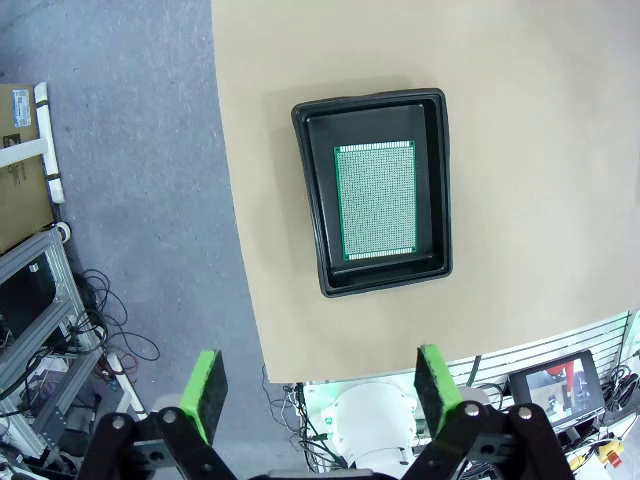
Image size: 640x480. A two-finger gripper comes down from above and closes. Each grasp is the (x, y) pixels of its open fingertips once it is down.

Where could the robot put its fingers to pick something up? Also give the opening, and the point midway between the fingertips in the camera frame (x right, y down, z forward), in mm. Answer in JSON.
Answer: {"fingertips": [[289, 210], [340, 193]], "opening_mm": 52, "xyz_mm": [-5, -41, 346]}

